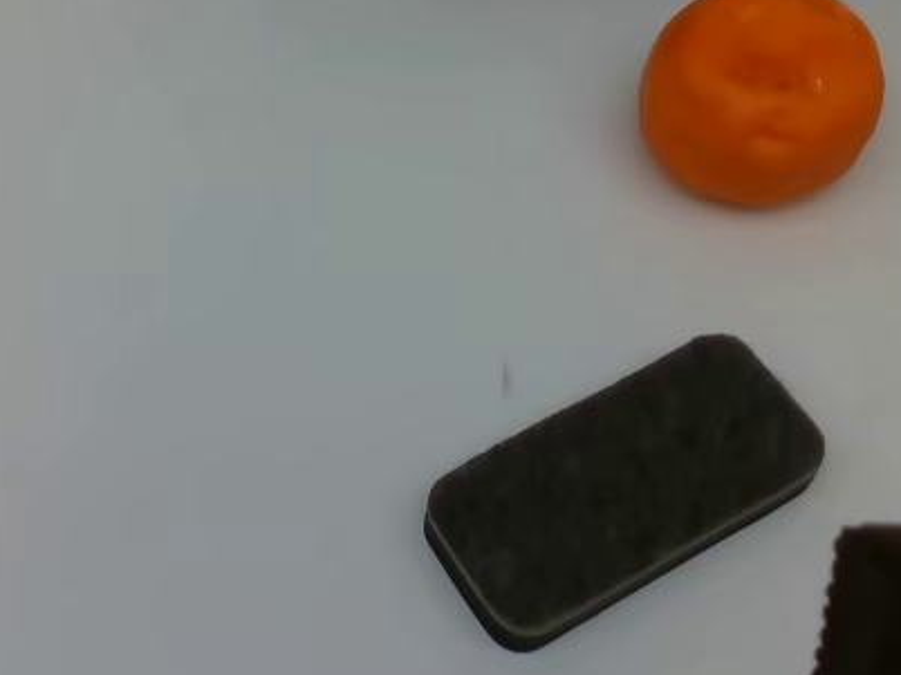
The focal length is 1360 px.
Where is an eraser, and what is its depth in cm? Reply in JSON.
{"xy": [626, 489], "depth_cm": 37.8}
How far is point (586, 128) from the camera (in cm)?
47.1
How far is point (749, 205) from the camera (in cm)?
45.3
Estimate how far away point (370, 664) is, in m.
0.367
